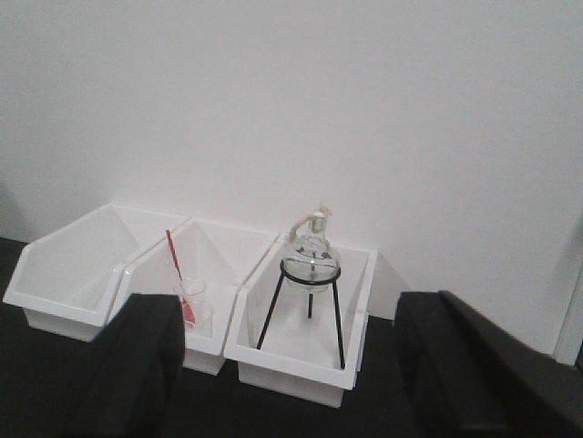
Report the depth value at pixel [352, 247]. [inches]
~28 inches
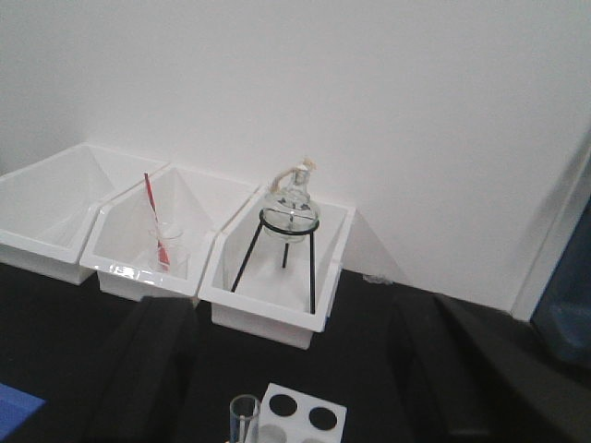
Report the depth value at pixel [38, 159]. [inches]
~32 inches
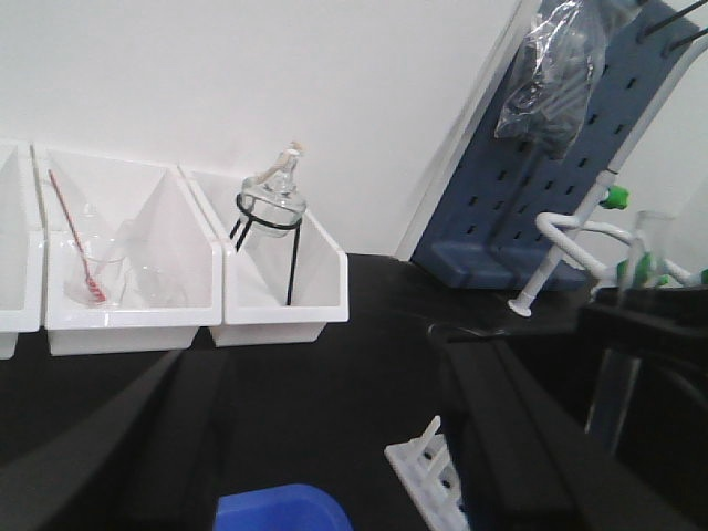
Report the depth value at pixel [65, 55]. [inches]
~22 inches
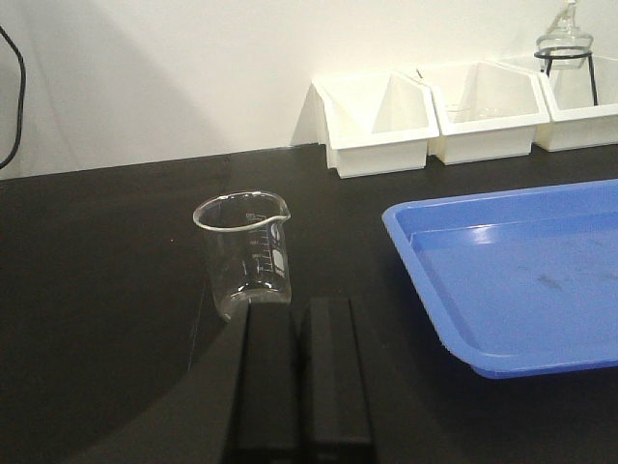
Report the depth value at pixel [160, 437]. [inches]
~3 inches
